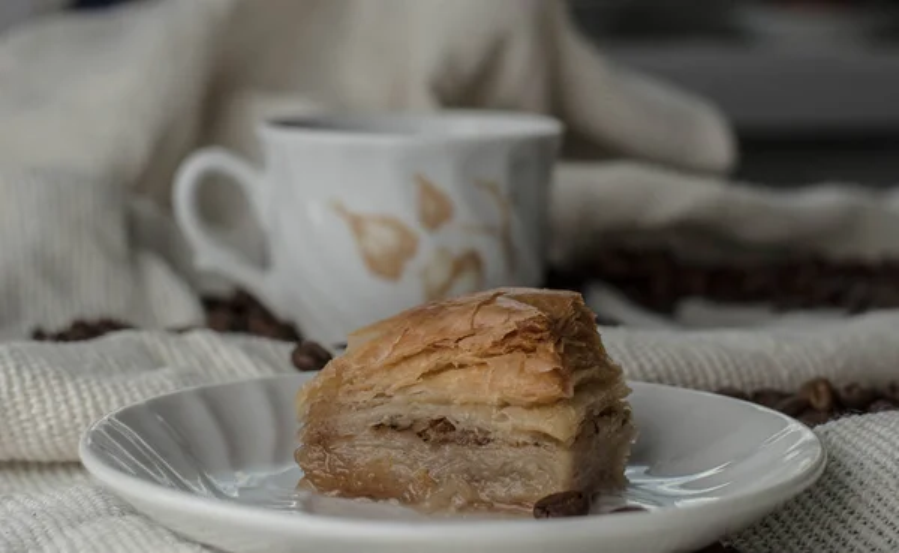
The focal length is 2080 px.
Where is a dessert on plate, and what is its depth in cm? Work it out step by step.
Location: (469, 405)
Edge pixels: (301, 426), (625, 387)
Size in the image = √((625 - 301)² + (426 - 387)²) = 326 px
True size ≈ 6.7 cm
Depth = focal length · true size / size in the image = 2080 · 6.7 / 326 = 42.7 cm
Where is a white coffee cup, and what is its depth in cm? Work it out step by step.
Location: (381, 213)
Edge pixels: (189, 237), (549, 186)
Size in the image = √((549 - 189)² + (237 - 186)²) = 364 px
True size ≈ 9.9 cm
Depth = focal length · true size / size in the image = 2080 · 9.9 / 364 = 56.6 cm
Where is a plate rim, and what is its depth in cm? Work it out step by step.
Location: (438, 528)
Edge pixels: (90, 474), (809, 486)
Size in the image = √((809 - 90)² + (486 - 474)²) = 719 px
True size ≈ 13.0 cm
Depth = focal length · true size / size in the image = 2080 · 13.0 / 719 = 37.6 cm
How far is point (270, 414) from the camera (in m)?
0.46
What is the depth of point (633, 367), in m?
0.50
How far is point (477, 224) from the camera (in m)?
0.56
